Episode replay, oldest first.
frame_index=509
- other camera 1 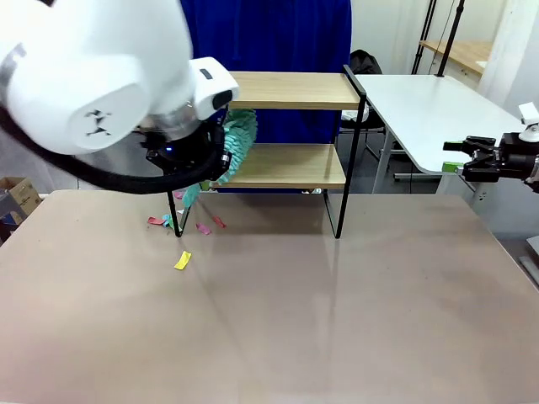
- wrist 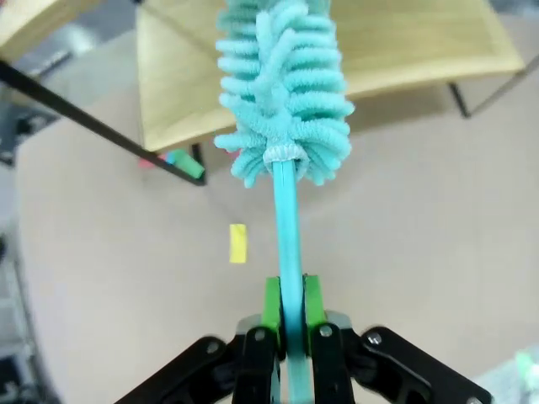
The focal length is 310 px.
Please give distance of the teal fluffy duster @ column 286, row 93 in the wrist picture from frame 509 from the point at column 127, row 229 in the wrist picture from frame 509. Straight line: 376 millimeters.
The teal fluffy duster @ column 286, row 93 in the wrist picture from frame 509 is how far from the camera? That's 121 millimeters.
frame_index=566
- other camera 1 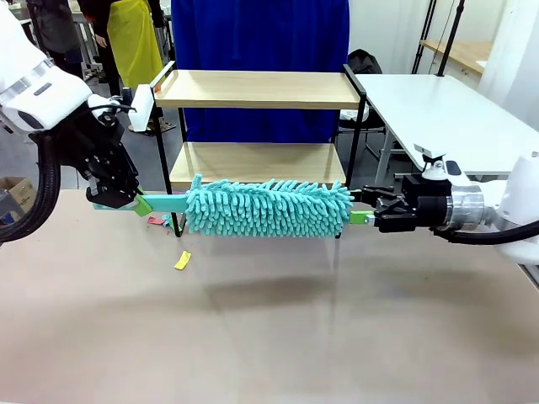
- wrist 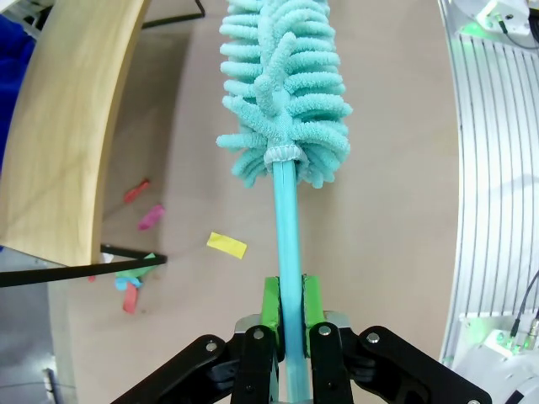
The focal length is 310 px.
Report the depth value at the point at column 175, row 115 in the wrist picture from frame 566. Roughly 428 millimeters from the viewpoint.
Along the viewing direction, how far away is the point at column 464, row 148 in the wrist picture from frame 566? 495 millimeters from the camera.
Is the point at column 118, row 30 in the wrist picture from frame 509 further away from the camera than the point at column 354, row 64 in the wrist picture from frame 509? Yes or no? Yes.
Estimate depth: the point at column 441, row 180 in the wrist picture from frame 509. The depth is 379 millimeters.
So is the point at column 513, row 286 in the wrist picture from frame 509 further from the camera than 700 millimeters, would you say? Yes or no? No.
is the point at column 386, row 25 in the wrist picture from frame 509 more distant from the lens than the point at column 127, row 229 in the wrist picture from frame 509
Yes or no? No.
